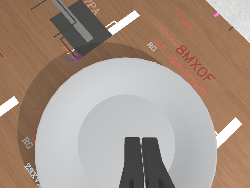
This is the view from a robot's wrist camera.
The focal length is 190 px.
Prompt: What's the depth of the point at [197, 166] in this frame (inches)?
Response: 10.8 inches

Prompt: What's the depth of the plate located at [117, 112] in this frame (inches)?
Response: 11.8 inches

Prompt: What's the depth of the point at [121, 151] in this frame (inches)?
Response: 11.3 inches

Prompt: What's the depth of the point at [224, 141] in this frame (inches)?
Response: 11.8 inches

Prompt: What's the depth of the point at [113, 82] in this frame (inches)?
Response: 11.9 inches

